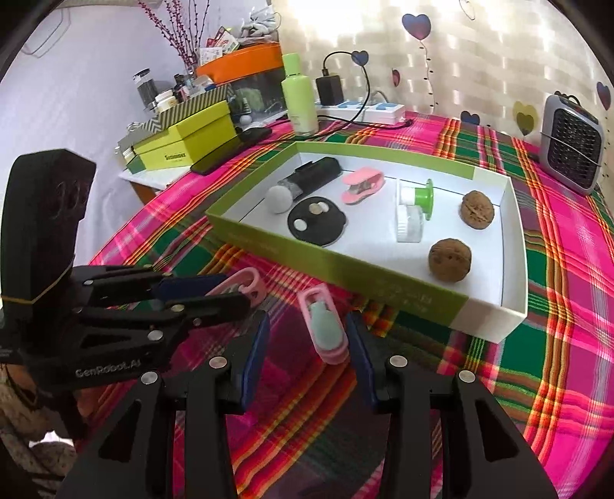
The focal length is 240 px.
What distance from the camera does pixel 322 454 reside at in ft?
0.29

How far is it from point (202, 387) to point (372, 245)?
14.9cm

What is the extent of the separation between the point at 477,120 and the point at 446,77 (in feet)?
0.36

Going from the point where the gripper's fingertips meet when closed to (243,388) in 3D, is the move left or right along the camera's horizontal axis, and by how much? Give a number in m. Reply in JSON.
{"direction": "left", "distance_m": 0.022}

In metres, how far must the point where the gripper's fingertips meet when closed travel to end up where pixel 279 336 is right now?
0.03

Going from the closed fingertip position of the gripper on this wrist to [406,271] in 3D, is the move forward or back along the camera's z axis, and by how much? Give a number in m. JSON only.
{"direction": "forward", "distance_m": 0.023}

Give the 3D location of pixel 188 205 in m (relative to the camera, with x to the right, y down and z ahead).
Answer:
(-0.161, -0.072, 0.293)

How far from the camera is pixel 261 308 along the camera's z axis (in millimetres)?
159

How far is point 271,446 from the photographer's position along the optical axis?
0.313ft

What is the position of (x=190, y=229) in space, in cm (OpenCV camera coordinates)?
(-13.2, -3.2, 24.8)

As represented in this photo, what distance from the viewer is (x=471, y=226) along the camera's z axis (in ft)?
0.53

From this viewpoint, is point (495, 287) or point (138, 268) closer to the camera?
point (495, 287)

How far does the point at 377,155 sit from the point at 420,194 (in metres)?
0.08

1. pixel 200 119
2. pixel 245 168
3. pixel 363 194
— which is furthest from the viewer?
pixel 200 119

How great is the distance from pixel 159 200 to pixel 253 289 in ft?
1.00

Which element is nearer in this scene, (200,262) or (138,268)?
(138,268)

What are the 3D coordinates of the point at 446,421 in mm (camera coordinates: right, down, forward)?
(49, 58, 57)

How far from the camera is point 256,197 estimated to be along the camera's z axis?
23.9cm

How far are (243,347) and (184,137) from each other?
0.45 m

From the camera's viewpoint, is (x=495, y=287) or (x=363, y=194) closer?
(x=495, y=287)

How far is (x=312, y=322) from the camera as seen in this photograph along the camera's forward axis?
0.12 metres

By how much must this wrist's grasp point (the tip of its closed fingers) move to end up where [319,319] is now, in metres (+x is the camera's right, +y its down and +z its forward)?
(0.006, -0.004, -0.007)

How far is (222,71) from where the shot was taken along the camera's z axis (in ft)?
1.47

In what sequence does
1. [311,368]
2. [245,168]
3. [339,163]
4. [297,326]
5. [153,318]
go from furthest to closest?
[245,168] → [339,163] → [297,326] → [311,368] → [153,318]

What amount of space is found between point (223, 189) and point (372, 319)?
0.854 feet

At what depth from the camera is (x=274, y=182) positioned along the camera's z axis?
0.834ft

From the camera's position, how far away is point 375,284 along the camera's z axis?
129 millimetres
